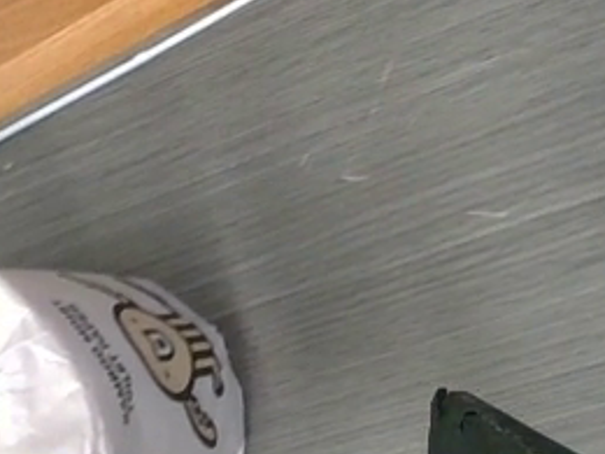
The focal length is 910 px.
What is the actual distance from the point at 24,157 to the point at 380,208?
146mm

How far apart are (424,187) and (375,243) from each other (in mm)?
25

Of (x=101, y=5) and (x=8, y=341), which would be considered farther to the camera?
(x=101, y=5)

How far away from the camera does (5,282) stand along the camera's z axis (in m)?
0.235

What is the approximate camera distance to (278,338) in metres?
0.329

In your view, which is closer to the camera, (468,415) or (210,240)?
(468,415)

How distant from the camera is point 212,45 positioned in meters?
0.349

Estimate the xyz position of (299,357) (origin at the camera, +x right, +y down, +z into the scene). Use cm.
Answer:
(-0.2, 4.7, 32.6)

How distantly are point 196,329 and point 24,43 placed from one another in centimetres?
14.0

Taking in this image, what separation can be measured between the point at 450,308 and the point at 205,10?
0.458 ft

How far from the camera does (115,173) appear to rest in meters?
0.353

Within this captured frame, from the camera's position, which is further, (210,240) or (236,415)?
(210,240)

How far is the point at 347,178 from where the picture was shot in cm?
33.0

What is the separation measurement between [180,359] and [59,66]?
138 millimetres

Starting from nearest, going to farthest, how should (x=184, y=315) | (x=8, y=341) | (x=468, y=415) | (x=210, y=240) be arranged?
1. (x=468, y=415)
2. (x=8, y=341)
3. (x=184, y=315)
4. (x=210, y=240)

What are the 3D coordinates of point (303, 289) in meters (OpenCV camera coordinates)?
(0.000, 0.023, 0.329)

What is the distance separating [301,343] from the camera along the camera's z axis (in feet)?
1.072

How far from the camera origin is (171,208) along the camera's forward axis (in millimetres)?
345

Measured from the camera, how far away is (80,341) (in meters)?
0.236

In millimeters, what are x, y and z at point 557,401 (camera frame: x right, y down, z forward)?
(82, 57, 304)

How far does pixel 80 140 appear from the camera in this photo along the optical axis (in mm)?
358

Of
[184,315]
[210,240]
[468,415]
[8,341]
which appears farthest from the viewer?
[210,240]

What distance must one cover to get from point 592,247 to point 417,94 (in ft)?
0.255
